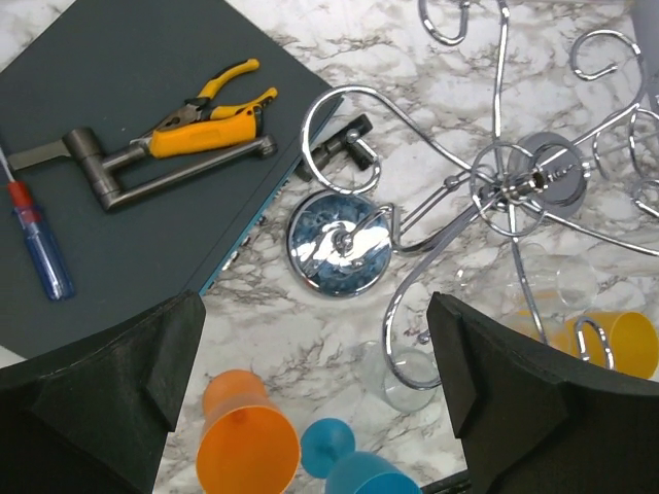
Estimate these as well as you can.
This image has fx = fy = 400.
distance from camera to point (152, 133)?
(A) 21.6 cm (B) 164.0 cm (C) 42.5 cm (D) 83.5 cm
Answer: C
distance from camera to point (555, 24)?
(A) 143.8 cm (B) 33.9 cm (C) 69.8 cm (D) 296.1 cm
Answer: C
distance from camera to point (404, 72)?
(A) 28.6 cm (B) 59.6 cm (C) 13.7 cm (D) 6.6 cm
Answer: B
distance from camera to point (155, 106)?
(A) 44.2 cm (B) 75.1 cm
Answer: A
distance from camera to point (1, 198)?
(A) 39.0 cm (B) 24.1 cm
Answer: A
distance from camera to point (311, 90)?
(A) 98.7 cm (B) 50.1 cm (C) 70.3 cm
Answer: B
